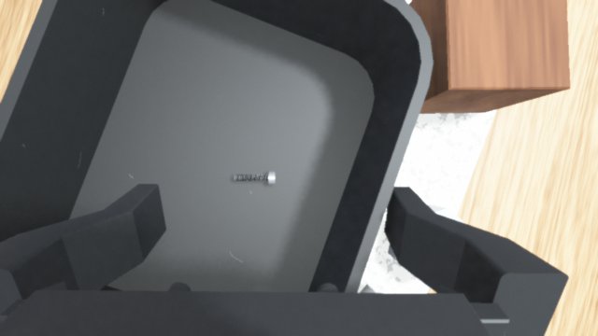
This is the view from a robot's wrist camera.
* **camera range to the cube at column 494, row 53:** 12.9 cm.
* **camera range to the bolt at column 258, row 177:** 16.7 cm.
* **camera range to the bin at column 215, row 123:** 17.1 cm.
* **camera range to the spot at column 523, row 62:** 13.0 cm.
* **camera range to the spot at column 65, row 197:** 15.4 cm.
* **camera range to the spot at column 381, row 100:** 16.3 cm.
